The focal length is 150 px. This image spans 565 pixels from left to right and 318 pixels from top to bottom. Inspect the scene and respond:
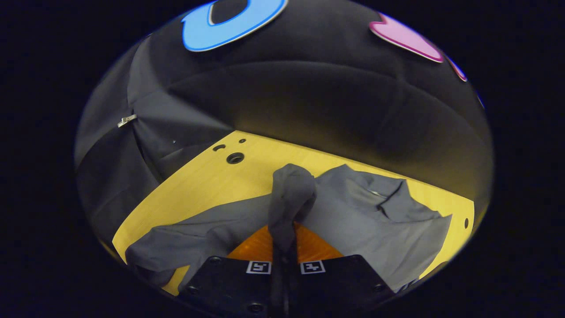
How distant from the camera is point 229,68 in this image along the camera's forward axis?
220mm

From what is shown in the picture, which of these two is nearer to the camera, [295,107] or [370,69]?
[370,69]

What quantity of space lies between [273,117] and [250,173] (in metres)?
0.161

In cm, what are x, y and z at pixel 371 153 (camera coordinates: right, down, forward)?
(20.1, -2.3, 27.9)

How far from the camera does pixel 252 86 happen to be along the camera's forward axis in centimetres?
25.4

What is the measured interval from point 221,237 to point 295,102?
304 mm

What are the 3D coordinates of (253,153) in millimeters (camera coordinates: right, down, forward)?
(-82, -28, 374)

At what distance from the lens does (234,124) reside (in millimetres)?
428

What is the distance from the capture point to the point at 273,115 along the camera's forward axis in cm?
31.9

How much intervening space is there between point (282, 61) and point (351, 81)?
118 mm

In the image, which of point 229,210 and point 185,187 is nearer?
point 229,210

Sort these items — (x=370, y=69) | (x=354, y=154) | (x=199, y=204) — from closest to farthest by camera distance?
(x=370, y=69) → (x=199, y=204) → (x=354, y=154)

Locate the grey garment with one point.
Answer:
(371, 221)

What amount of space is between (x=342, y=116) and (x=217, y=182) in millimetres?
306

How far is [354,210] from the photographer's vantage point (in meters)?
0.202

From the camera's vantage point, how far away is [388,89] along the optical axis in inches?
5.61

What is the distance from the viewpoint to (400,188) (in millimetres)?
215

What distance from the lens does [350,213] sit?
0.199 metres

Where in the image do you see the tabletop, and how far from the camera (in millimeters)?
(207, 181), 298 millimeters
